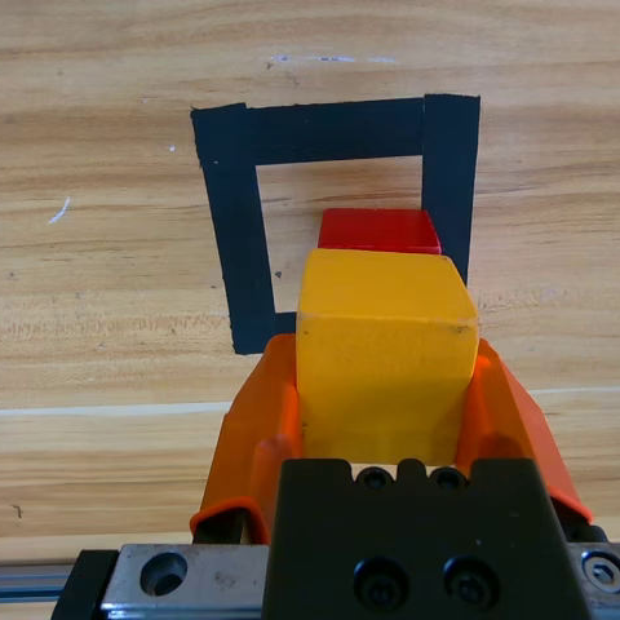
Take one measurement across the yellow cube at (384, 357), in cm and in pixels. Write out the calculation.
Actual size ~ 4.0 cm
Edges: (297, 352), (473, 363)
Apparent size = sqrt((473 - 297)**2 + (363 - 352)**2) = 176 px
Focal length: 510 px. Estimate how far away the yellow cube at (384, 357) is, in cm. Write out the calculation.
Distance = focal length * actual size / apparent size = 510 * 4.0 / 176 = 11.6 cm
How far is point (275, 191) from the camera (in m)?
0.193
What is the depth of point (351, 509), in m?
0.074
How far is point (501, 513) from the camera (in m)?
0.074
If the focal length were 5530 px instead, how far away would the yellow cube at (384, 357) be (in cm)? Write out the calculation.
Distance = focal length * actual size / apparent size = 5530 * 4.0 / 176 = 125.7 cm
